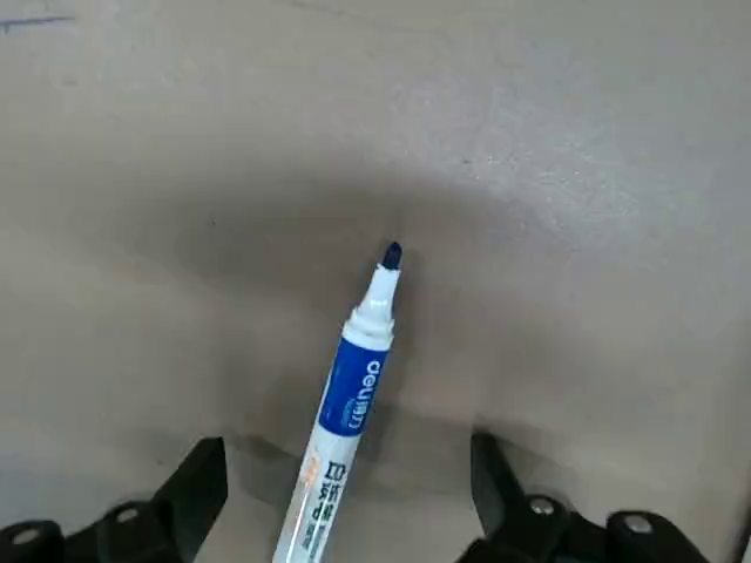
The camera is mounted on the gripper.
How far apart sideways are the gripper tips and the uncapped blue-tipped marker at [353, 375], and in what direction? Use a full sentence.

I need to move sideways to line up with the uncapped blue-tipped marker at [353, 375], and the move is 0.2 cm right.

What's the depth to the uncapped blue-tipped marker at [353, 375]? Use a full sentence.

The camera is separated from the uncapped blue-tipped marker at [353, 375] by 13.2 cm.

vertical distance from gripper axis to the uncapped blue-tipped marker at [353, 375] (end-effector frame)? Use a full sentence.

In the end effector frame, the vertical misalignment between the approach axis and the uncapped blue-tipped marker at [353, 375] is 3.0 cm up.

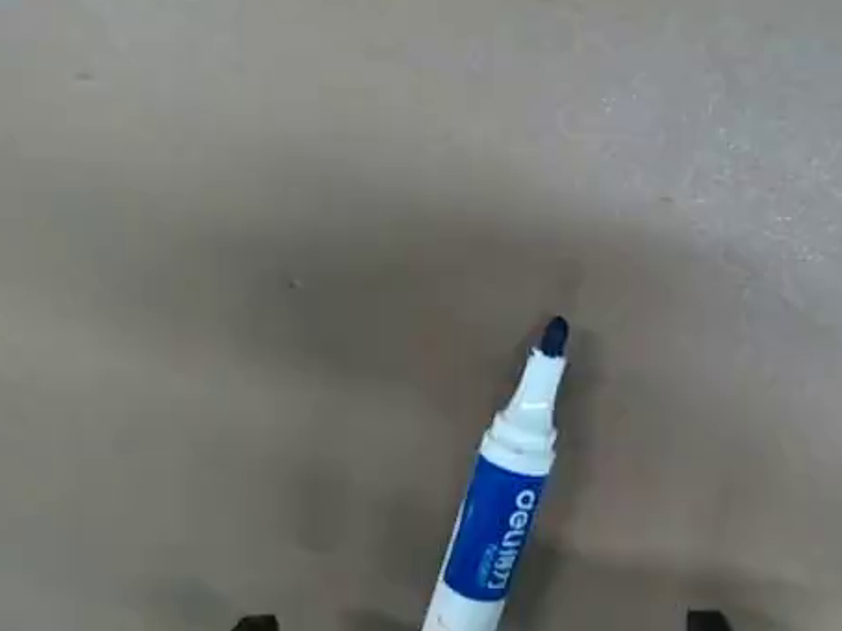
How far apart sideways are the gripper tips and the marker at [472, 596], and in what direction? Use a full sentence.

I need to move sideways to line up with the marker at [472, 596], and the move is 0.3 cm left.

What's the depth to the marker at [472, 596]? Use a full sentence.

The camera is separated from the marker at [472, 596] by 14.5 cm.

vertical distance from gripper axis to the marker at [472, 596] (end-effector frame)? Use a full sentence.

In the end effector frame, the vertical misalignment between the approach axis and the marker at [472, 596] is 1.0 cm up.

